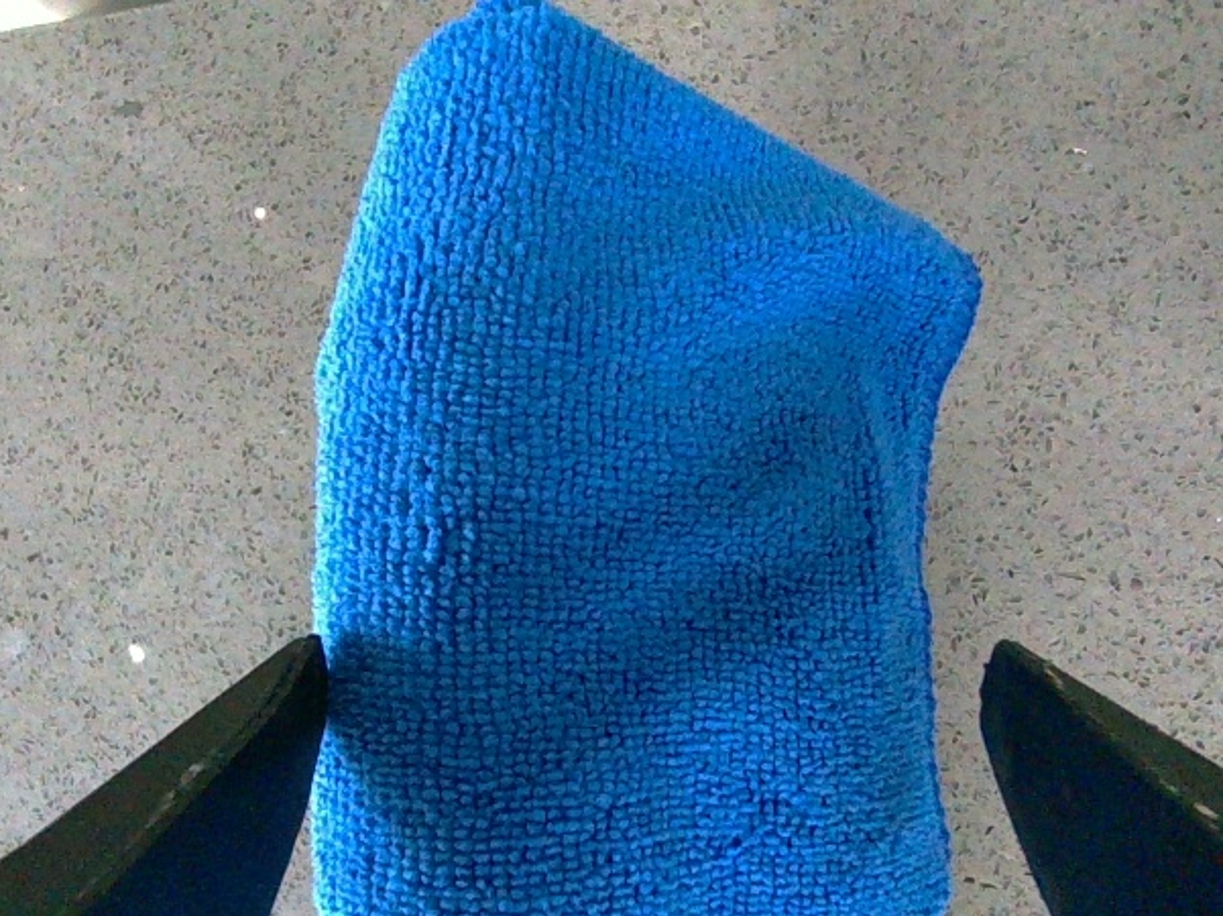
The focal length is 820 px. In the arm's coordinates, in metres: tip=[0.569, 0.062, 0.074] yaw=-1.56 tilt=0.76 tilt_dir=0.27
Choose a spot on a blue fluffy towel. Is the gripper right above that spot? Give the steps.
Blue fluffy towel: pixel (637, 357)
Where the gripper would land: (646, 671)
Offset right in the picture ≈ -0.001 m
Offset up in the picture ≈ 0.043 m
Picture right, in the arm's axes = (cos(yaw), sin(yaw)) = (cos(-1.56), sin(-1.56)) = (0.011, -1.000)
Picture up, in the arm's axes = (-sin(yaw), cos(yaw)) = (1.000, 0.011)
Move = offset right × picture right + offset up × picture up = -0.001 × (0.011, -1.000) + 0.043 × (1.000, 0.011) = (0.043, 0.001) m
New position = tip + move = (0.569, 0.062) + (0.043, 0.001) = (0.612, 0.063) m
Length of the move = √(0.043² + 0.001²) = 0.043 m
Lined up (within 0.02 m)? 0.043 ≥ 0.02, so no
